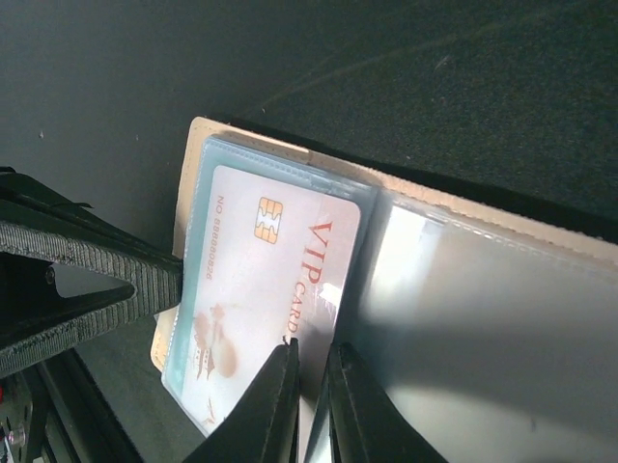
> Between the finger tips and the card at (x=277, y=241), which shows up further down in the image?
The finger tips.
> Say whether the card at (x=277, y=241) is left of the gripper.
Yes.
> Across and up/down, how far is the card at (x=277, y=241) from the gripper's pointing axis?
0.4 in left and 0.9 in up.
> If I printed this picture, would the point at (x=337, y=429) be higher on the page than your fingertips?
No.
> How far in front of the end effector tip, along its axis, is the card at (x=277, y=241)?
0.9 in.
